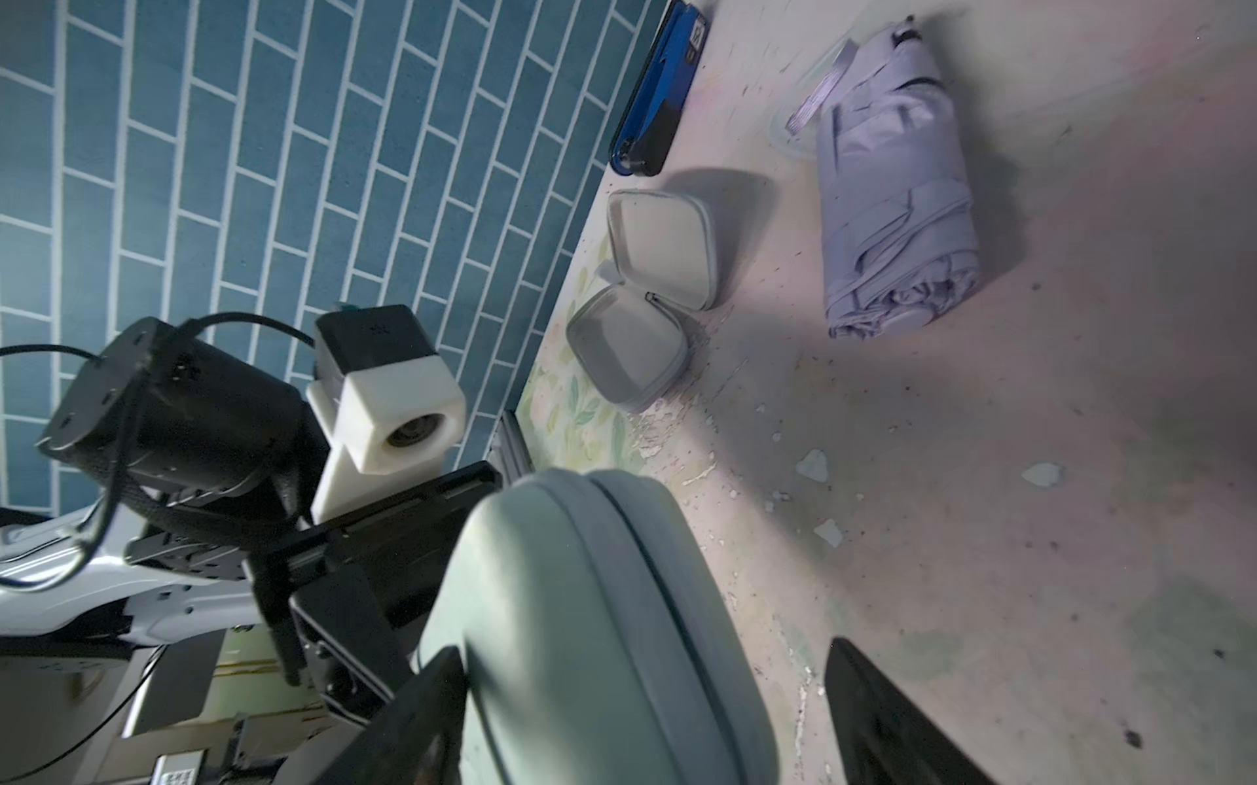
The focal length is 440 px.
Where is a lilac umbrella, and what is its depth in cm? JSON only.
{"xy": [890, 204], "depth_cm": 20.5}
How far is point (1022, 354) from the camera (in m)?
0.19
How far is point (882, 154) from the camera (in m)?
0.21
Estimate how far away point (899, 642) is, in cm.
20.3
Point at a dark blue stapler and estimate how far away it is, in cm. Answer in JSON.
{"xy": [657, 101], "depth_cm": 44.8}
